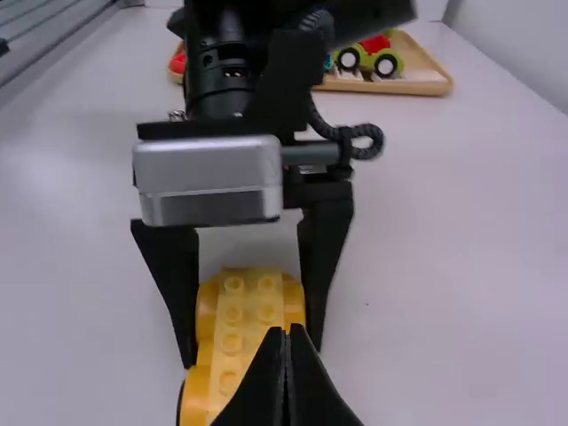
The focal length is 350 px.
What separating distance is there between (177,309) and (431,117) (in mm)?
365

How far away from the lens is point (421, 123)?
0.392m

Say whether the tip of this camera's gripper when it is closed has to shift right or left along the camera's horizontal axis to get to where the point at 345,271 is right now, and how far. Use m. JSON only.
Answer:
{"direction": "right", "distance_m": 0.040}

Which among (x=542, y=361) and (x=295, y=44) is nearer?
(x=295, y=44)

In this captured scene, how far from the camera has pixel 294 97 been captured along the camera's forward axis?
0.409ft

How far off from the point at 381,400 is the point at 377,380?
0.010m

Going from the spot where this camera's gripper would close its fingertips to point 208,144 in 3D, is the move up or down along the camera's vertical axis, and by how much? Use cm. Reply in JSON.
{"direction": "up", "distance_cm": 5.7}

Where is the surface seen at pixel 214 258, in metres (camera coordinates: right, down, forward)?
(-0.047, 0.028, 0.233)

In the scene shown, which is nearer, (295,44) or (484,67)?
(295,44)

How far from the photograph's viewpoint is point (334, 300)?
21.4 cm

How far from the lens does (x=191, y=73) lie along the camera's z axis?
176 millimetres

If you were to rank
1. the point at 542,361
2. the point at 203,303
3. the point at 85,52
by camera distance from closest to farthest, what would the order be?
the point at 203,303, the point at 542,361, the point at 85,52

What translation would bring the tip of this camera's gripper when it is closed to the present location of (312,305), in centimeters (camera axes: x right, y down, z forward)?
(1.3, 0.9, 7.7)

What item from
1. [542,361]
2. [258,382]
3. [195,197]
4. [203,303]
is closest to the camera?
[258,382]

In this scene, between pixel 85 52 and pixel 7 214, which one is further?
pixel 85 52

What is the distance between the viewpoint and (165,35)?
0.569m

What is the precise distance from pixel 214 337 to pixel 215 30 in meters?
0.148

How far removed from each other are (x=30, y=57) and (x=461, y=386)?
0.541m

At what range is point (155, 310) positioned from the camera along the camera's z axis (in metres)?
0.203

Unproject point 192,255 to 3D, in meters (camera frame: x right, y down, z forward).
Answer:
(-0.046, 0.019, 0.171)

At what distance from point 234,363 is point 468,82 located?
513mm

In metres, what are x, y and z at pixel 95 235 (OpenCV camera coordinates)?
(-0.133, 0.013, 0.242)

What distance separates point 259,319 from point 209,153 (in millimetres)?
86

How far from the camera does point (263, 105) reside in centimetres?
12.3

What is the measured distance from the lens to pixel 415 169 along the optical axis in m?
0.323

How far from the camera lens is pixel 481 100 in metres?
0.450

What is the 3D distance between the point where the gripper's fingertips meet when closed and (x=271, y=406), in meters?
0.038
